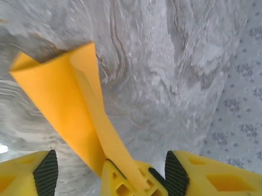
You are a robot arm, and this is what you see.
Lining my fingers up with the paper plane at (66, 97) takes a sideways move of 3.6cm left.
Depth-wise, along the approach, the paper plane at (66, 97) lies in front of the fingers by 8.8cm.
